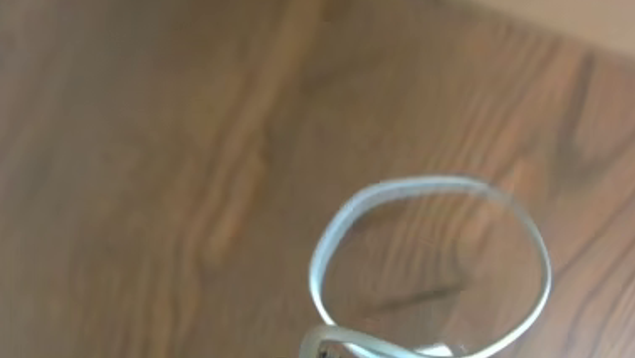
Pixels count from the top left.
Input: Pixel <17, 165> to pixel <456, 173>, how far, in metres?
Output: I'd say 0.40 m.
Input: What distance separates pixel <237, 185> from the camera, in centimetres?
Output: The camera is 45 cm from pixel <237, 185>.
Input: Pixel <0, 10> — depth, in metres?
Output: About 0.54 m.
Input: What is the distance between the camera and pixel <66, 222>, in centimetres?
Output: 49 cm from the camera.
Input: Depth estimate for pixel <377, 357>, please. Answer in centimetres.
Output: 41 cm from the camera.
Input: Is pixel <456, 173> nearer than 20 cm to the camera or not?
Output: No
